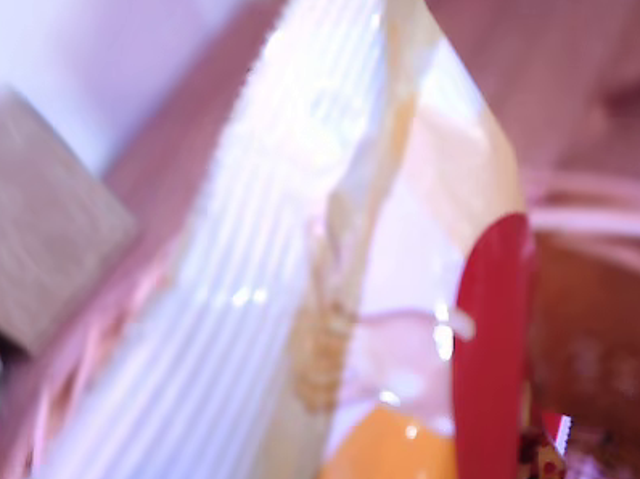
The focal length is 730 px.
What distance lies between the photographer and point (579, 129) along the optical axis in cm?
37.1

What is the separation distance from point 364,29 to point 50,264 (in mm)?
415

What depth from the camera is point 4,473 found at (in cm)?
40.7

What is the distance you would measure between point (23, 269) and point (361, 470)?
424mm

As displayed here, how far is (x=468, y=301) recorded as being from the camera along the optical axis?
0.265 feet

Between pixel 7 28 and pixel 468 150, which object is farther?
pixel 7 28

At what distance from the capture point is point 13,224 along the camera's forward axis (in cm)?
44.5

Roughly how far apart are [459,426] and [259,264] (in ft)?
0.088

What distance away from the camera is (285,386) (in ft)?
0.225

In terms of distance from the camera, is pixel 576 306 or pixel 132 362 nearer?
pixel 132 362

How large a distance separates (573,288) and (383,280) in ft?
0.399

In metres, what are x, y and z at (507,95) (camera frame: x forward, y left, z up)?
(0.419, -0.107, 0.082)

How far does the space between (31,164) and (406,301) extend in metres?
0.413

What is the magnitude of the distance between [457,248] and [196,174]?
0.454m

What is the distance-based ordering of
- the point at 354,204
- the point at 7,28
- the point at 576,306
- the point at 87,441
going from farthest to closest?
the point at 7,28
the point at 576,306
the point at 354,204
the point at 87,441

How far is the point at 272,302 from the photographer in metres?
0.070

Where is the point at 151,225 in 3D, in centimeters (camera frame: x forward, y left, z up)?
(50.7, 11.4, 0.9)

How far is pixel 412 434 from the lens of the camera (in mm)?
71

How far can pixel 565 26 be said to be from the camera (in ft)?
1.433

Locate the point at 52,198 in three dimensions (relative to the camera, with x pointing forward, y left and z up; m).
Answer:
(0.459, 0.161, 0.024)

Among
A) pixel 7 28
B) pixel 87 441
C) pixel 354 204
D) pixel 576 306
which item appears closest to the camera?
pixel 87 441

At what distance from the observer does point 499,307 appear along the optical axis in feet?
0.270

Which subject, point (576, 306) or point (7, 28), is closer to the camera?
point (576, 306)
